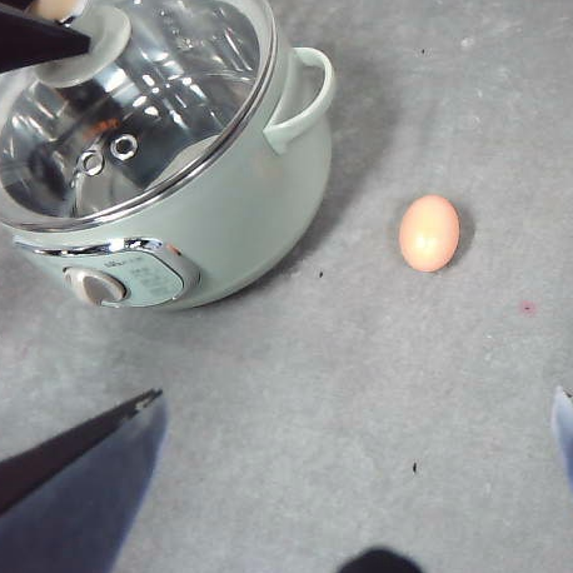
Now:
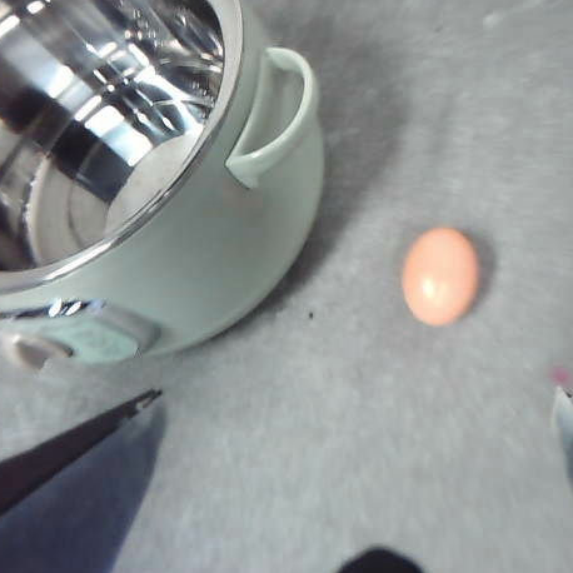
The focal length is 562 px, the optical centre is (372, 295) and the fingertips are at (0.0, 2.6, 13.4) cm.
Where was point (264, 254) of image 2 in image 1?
[286, 216]
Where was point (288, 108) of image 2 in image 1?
[308, 98]
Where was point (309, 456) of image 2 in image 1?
[323, 380]
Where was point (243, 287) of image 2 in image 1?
[266, 244]
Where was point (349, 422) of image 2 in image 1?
[356, 354]
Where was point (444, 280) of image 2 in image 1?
[433, 234]
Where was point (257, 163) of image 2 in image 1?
[287, 130]
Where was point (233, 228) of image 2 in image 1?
[264, 187]
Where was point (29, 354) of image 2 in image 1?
[92, 291]
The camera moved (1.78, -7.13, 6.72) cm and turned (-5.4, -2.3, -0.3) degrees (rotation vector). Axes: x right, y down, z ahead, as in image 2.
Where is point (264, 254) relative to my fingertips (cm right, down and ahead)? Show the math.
Match in image 1: (286, 216)
Lens distortion: small
Without the rotation = (286, 216) rotated by (5.4, 2.3, 0.3) degrees = (308, 161)
Disparity in y = 161 - 254 = -93 px
Pixels from centre = 161 - 295 = -134 px
Depth = (focal length * move down - pixels from centre * move ahead) / disparity = (562 * (-7.13) - (-134) * 6.72) / (-93) = (-4007.06 - (-900.48)) / (-93) = -3106.58 / (-93) = 33.4 cm
Right of the camera = (x - centre x) * depth / focal length = (264 - 372) * 33.4 / 562 = -6.4 cm
Down from the camera = (y - centre y) * depth / focal length = (254 - 295) * 33.4 / 562 = -2.4 cm
From the fingertips = (right, down, depth) - fingertips = (-6.4, -2.4, 33.4) - (0.0, 2.6, 13.4) = (-6.4, -5.0, 20.0) cm
Would closing now pinch that exact spot? no
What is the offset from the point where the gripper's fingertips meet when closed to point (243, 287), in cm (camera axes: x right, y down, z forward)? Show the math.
Match in image 1: (266, 244)
Lens distortion: small
Without the rotation = (266, 244) rotated by (5.4, 2.3, 0.3) degrees = (288, 190)
Disparity in y = 190 - 287 = -97 px
Pixels from centre = 190 - 295 = -105 px
Depth = (focal length * move down - pixels from centre * move ahead) / disparity = (562 * (-7.13) - (-105) * 6.72) / (-97) = (-4007.06 - (-705.6)) / (-97) = -3301.46 / (-97) = 34.0 cm
Right of the camera = (x - centre x) * depth / focal length = (243 - 372) * 34.0 / 562 = -7.8 cm
Down from the camera = (y - centre y) * depth / focal length = (287 - 295) * 34.0 / 562 = -0.5 cm
From the fingertips = (right, down, depth) - fingertips = (-7.8, -0.5, 34.0) - (0.0, 2.6, 13.4) = (-7.8, -3.1, 20.6) cm
Would closing now pinch that exact spot? no
